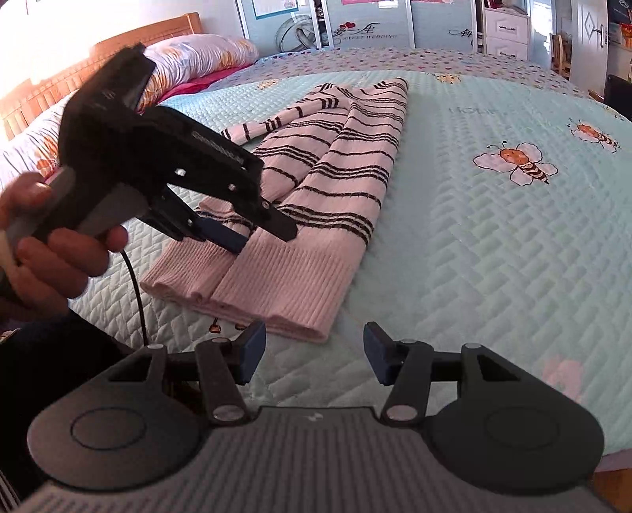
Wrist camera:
Q1. Find the real distance, not the image one, between the spot at pixel <471, 414> and the bed at <493, 245>.
A1. 22.2 cm

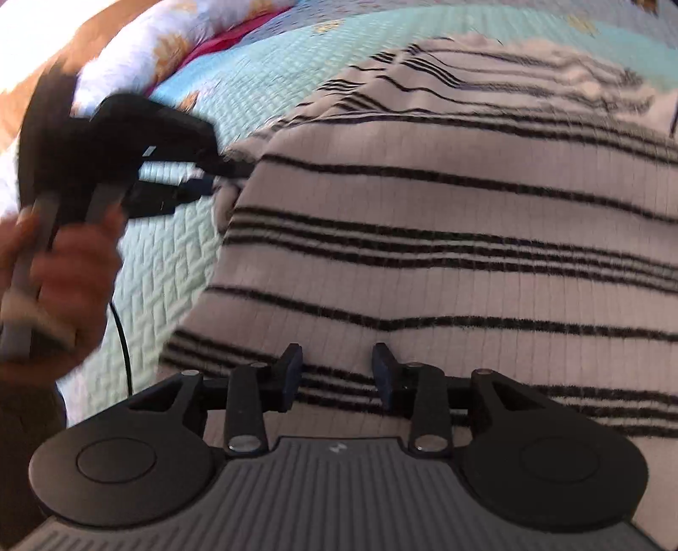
Q2. Find the real distance, not the image one, between the flat striped fabric at <445, 237> and the spot at pixel <311, 352>.
A2. 8.8 cm

